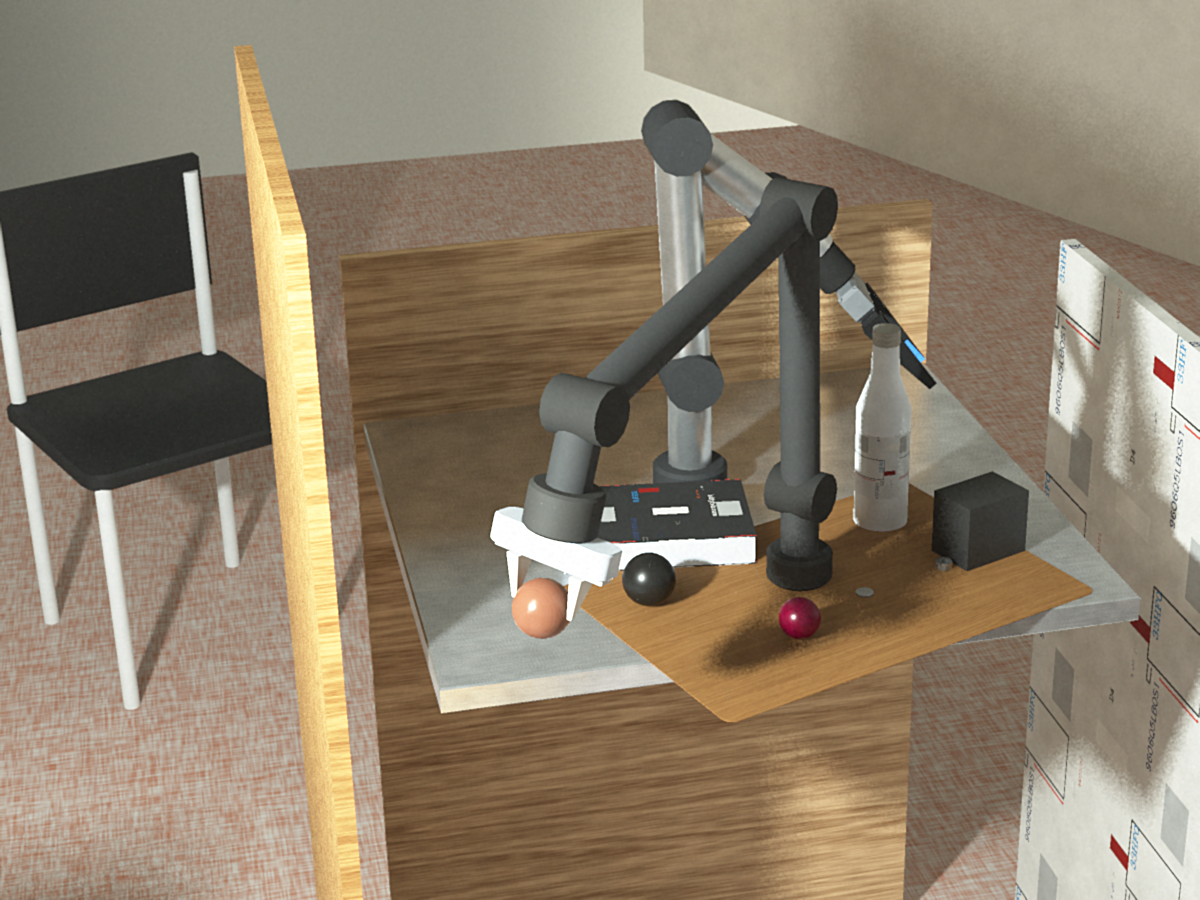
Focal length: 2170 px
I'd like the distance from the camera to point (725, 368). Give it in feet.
about 9.2 ft
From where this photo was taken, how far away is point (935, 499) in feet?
about 7.7 ft
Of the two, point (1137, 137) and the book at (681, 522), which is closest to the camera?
the book at (681, 522)
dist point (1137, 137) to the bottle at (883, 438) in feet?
about 12.2 ft
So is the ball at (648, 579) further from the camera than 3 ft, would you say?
yes
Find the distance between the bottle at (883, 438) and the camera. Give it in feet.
about 7.8 ft
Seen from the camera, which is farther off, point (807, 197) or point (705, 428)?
point (705, 428)
